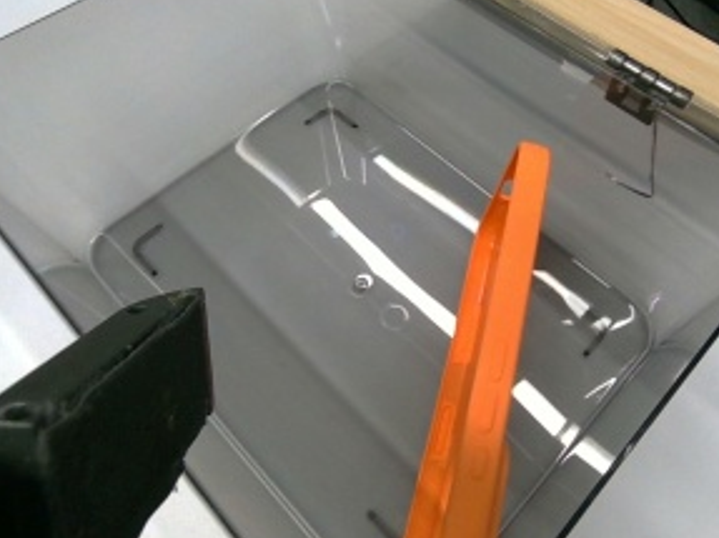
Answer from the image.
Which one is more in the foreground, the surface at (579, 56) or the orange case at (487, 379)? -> the orange case at (487, 379)
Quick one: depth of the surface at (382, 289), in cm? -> approximately 24.9 cm
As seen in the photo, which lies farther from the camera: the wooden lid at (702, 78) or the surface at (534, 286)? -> the wooden lid at (702, 78)
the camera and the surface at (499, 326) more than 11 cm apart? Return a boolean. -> true
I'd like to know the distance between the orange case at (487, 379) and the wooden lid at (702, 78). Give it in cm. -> approximately 28.9 cm
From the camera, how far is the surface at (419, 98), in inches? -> approximately 11.8 in
